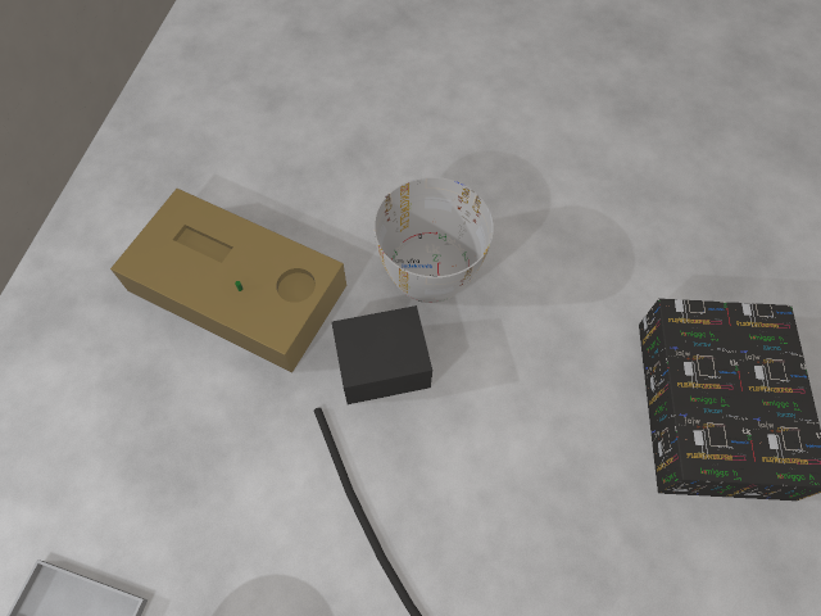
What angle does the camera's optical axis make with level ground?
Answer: About 63 deg.
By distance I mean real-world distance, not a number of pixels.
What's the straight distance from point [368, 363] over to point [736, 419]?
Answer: About 10 inches.
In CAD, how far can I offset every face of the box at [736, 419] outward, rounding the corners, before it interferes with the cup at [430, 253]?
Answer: About 5 inches.
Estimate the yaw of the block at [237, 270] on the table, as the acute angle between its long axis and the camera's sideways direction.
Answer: About 27 deg.
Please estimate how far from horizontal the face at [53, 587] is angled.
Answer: About 0 deg.
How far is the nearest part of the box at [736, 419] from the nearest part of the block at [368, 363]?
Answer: About 7 inches.
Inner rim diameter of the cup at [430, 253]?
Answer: About 4 inches.
